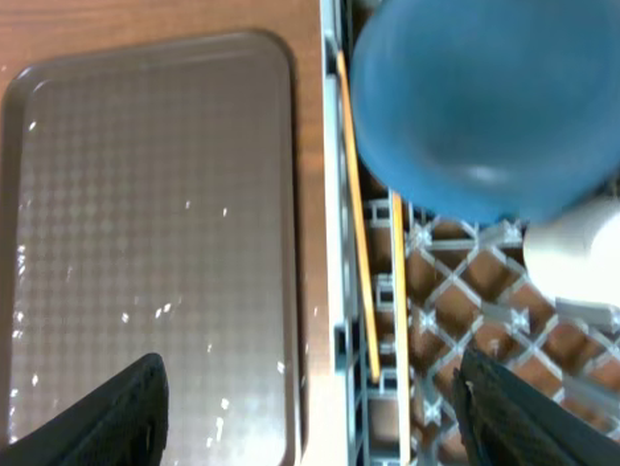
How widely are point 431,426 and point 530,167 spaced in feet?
0.682

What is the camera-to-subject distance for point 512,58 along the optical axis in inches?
10.08

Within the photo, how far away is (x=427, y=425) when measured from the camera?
0.332m

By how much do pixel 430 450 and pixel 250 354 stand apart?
6.34 inches

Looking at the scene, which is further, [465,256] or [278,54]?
[278,54]

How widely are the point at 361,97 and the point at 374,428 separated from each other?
0.250 m

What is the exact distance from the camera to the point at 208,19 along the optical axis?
0.415 metres

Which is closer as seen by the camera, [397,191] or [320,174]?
[397,191]

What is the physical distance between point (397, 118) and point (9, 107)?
0.403 m

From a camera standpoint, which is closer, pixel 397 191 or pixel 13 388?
pixel 397 191

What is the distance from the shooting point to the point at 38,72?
1.422ft

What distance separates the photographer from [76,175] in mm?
419

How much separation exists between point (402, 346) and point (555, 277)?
0.119 m

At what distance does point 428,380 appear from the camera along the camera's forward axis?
33.5 cm

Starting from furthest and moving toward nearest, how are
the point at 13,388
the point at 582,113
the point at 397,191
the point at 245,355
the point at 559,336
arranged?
the point at 13,388, the point at 245,355, the point at 559,336, the point at 397,191, the point at 582,113

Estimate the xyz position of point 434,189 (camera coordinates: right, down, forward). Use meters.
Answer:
(0.079, -0.027, 0.273)

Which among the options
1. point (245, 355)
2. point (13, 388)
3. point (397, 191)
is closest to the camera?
point (397, 191)

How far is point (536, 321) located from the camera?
330mm

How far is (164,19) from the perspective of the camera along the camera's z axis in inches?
16.69

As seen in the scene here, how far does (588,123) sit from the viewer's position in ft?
0.804

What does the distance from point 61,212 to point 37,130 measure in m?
0.093

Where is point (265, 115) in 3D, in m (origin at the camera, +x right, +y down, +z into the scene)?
(-0.041, -0.107, 0.390)

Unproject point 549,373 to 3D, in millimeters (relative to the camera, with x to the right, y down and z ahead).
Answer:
(179, 106, 322)
